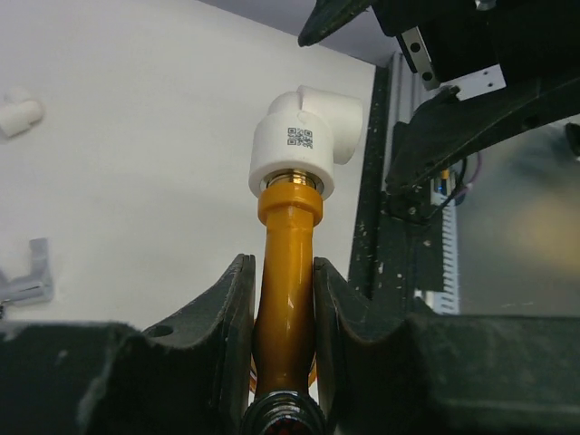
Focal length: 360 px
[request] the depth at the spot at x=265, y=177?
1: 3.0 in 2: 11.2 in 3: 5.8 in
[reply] 3
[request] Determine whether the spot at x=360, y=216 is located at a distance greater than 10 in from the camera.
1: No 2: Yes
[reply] 2
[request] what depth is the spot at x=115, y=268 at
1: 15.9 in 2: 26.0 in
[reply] 1
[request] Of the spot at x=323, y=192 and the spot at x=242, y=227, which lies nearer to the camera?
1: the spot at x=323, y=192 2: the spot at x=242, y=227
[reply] 1
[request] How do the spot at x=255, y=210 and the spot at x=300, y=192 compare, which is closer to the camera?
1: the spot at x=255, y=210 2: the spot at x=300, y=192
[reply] 2
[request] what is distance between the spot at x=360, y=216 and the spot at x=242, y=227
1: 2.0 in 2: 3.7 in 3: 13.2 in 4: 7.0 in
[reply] 4
